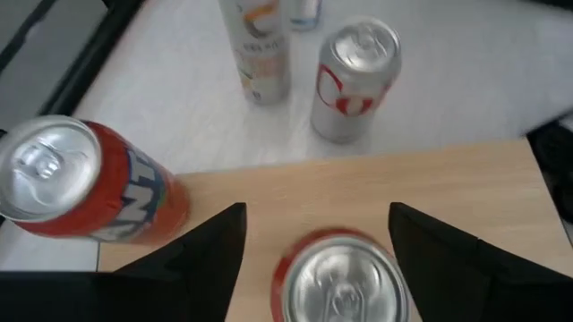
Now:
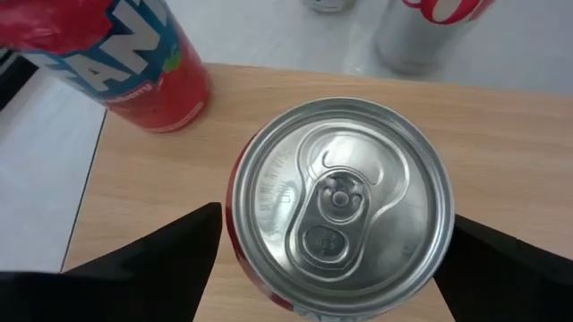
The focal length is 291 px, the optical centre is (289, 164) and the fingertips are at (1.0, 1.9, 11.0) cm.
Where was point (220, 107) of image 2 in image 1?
[199, 210]
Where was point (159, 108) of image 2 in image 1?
[157, 230]
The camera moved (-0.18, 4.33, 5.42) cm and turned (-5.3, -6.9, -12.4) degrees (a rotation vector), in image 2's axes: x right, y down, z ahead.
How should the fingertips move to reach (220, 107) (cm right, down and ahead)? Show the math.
Same point in image 1: (199, 210)
Lens distortion: small
Without the rotation = (199, 210) rotated by (5.3, 6.9, 12.4) degrees = (232, 166)
Parallax in y = 166 - 107 = 59 px
Pixels from centre = 166 - 164 = 2 px
Depth = (focal length * move down - pixels from centre * move ahead) / parallax = (291 * 4.33 - 2 * 5.42) / 59 = (1260.03 - 10.84) / 59 = 1249.19 / 59 = 21.2 cm
Right of the camera = (x - centre x) * depth / focal length = (220 - 289) * 21.2 / 291 = -5.0 cm
Down from the camera = (y - centre y) * depth / focal length = (107 - 164) * 21.2 / 291 = -4.2 cm
Offset = (right, down, depth) - fingertips = (-5.0, -4.2, 21.2) - (1.0, 1.9, 11.0) = (-6.0, -6.1, 10.2) cm
Is that point where the fingertips would close? no
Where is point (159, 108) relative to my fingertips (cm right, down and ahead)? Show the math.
Same point in image 1: (157, 230)
Lens distortion: small
Without the rotation = (157, 230) rotated by (5.3, 6.9, 12.4) degrees = (191, 176)
Parallax in y = 176 - 108 = 68 px
Pixels from centre = 176 - 164 = 12 px
Depth = (focal length * move down - pixels from centre * move ahead) / parallax = (291 * 4.33 - 12 * 5.42) / 68 = (1260.03 - 65.04) / 68 = 1194.99 / 68 = 17.6 cm
Right of the camera = (x - centre x) * depth / focal length = (159 - 289) * 17.6 / 291 = -7.9 cm
Down from the camera = (y - centre y) * depth / focal length = (108 - 164) * 17.6 / 291 = -3.4 cm
Offset = (right, down, depth) - fingertips = (-7.9, -3.4, 17.6) - (1.0, 1.9, 11.0) = (-8.9, -5.3, 6.6) cm
Is that point where the fingertips would close? no
